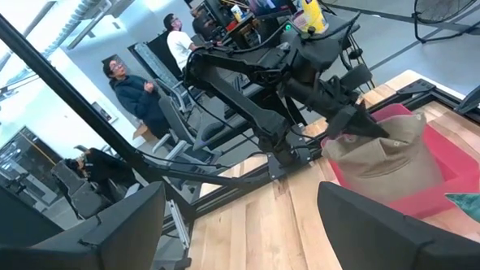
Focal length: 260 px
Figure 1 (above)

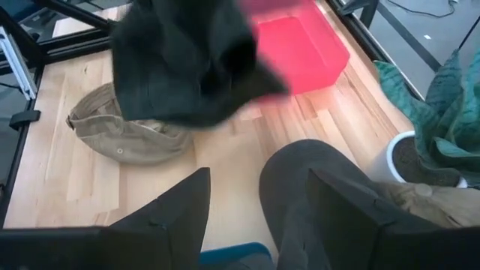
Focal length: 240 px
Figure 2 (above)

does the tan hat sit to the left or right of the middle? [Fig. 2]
left
